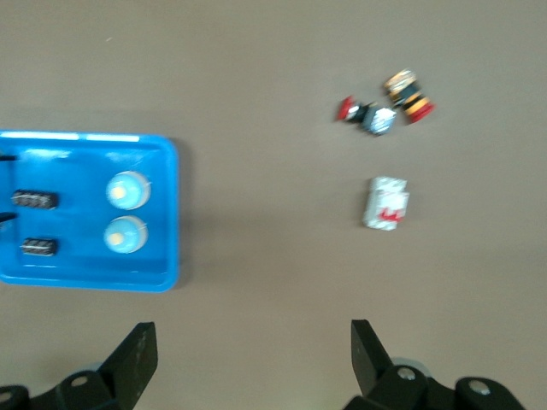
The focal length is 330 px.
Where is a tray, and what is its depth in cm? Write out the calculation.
Location: (85, 282)
Opposite edges: (87, 288), (91, 133)
Span in the image = √((91 - 87)² + (288 - 133)²) = 155 px
Actual span ≈ 26.2 cm
Distance = focal length · actual span / span in the image = 330 · 26.2 / 155 = 55.8 cm
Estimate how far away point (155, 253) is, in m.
0.579
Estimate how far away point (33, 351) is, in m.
0.627
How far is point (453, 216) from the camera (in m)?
0.545
